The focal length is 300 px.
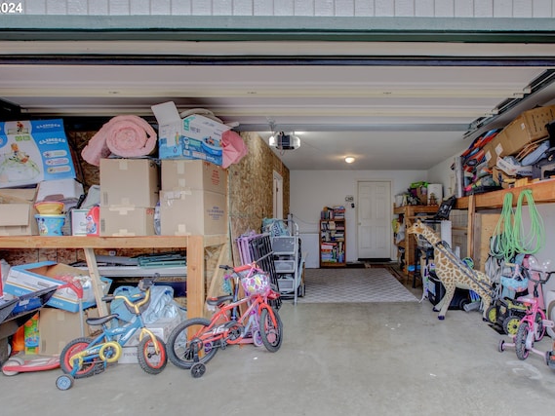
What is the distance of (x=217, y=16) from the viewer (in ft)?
4.53

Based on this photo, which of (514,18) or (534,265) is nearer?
(514,18)

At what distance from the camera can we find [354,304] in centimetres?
415

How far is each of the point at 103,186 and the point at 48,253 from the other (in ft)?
4.46

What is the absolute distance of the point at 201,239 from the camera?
2582mm

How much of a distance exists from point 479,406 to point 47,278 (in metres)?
3.39

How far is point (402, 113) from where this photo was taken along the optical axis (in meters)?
2.93

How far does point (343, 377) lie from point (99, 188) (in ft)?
8.50

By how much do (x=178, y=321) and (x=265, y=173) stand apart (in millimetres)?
2942

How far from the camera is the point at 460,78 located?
7.22 feet

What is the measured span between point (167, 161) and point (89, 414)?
73.9 inches

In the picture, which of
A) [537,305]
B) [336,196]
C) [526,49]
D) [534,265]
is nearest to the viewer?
[526,49]

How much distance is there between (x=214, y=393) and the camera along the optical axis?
82.9 inches

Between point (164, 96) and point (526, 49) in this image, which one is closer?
point (526, 49)

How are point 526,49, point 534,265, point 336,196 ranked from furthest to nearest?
point 336,196, point 534,265, point 526,49

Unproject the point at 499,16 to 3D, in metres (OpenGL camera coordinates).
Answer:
(1.04, 0.90, -1.36)

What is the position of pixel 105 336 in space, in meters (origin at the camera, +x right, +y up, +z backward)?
(-1.32, -1.00, -2.38)

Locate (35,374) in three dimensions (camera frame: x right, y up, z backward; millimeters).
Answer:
(-1901, -1315, -2455)

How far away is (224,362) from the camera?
255 cm

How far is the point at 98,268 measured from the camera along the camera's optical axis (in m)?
3.06

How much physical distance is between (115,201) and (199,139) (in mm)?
895

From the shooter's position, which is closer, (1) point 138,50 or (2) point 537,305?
(1) point 138,50

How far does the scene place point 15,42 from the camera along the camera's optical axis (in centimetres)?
176
